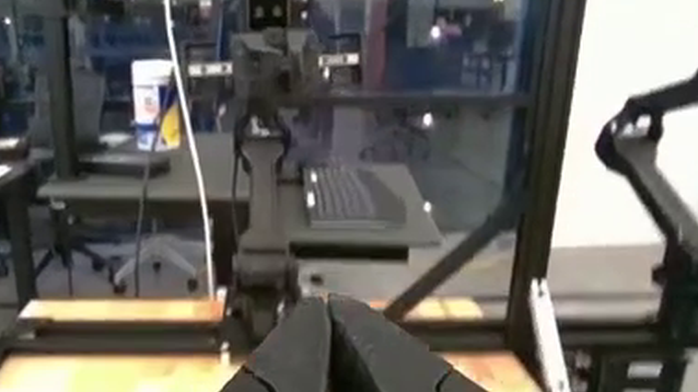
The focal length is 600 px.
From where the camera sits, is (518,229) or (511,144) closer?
(518,229)

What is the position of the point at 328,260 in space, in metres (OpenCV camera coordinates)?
(-0.043, 0.125, 1.156)

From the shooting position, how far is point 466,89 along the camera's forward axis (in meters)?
3.84

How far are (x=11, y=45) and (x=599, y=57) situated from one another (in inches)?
129.06

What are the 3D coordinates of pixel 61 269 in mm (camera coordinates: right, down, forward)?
(-1548, 396, 3009)

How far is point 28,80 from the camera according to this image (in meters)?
3.20

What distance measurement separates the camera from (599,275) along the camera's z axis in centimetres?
340.4

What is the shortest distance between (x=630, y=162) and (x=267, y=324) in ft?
1.85

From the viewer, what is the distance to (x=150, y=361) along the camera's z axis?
799mm

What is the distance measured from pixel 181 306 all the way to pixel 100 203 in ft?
1.04

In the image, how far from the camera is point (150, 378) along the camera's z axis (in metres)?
0.76

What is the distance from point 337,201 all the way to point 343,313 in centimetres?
122.6

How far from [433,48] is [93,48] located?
2.01 meters

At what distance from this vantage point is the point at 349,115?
3.75 metres

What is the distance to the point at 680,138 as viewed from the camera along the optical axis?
12.109 ft

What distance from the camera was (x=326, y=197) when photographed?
1.35 m

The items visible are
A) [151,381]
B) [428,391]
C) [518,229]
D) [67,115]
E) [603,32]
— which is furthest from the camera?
[603,32]

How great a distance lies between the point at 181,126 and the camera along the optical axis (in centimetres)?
149.5

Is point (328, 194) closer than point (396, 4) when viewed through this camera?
Yes

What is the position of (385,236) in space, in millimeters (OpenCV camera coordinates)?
(65, 79, 1169)

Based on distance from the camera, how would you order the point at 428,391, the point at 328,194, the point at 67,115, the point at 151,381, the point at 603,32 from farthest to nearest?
1. the point at 603,32
2. the point at 328,194
3. the point at 67,115
4. the point at 151,381
5. the point at 428,391

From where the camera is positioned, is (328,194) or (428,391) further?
(328,194)

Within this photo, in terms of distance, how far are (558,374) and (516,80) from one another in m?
3.30
